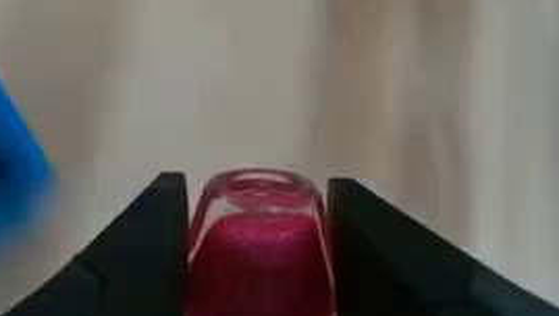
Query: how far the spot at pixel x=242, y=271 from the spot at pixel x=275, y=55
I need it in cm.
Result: about 24.0 cm
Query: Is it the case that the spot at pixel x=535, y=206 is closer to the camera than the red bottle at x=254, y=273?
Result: no
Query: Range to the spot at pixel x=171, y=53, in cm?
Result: about 31.5 cm
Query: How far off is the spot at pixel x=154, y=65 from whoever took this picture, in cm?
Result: about 31.1 cm
